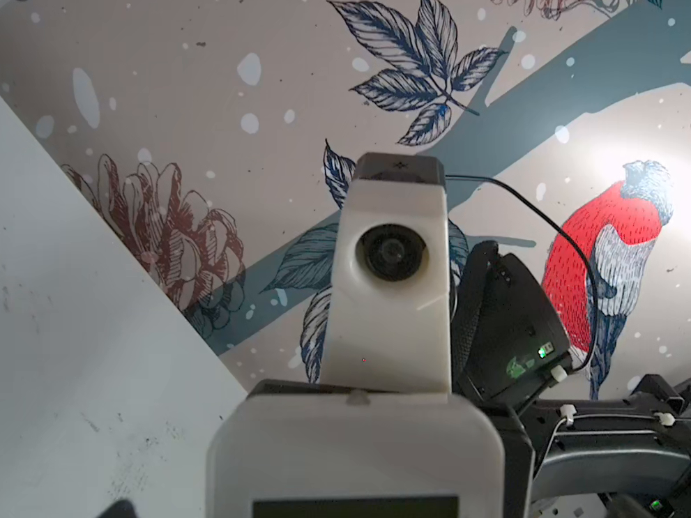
Q1. depth of the spot at pixel x=404, y=23
a) 115 centimeters
b) 57 centimeters
A1. b)

Q2. depth of the spot at pixel x=74, y=252
a) 25 centimeters
b) 50 centimeters
A2. b)

Q3. depth of the spot at pixel x=17, y=321
a) 71 centimeters
b) 39 centimeters
c) 130 centimeters
A3. b)

Q4. depth of the spot at pixel x=618, y=321
a) 74 centimeters
b) 36 centimeters
A4. a)

Q5. depth of the spot at pixel x=33, y=431
a) 36 centimeters
b) 78 centimeters
A5. a)

Q6. depth of the spot at pixel x=514, y=18
a) 85 centimeters
b) 57 centimeters
c) 128 centimeters
A6. b)

